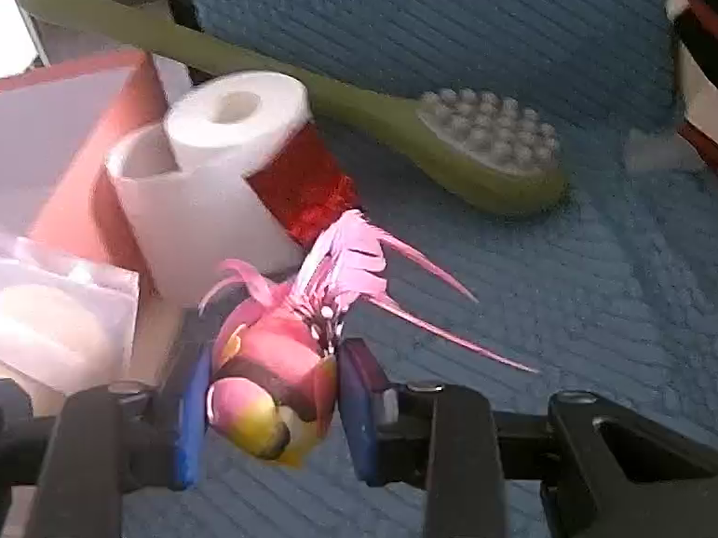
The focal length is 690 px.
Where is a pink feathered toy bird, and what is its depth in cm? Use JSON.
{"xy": [269, 400], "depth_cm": 12.9}
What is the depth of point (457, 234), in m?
0.438
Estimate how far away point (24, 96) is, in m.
0.550
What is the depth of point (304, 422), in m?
0.130
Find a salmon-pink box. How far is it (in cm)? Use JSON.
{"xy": [11, 153], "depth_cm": 59.0}
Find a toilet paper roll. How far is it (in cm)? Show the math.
Pixel: (208, 114)
Edge pixels: (169, 143), (307, 105)
Span in the image = sqrt((307 - 169)^2 + (143 - 105)^2) = 143 px
Physical span: about 8.7 cm
Depth = focal length * physical span / span in the image = 690 * 8.7 / 143 = 42.0 cm
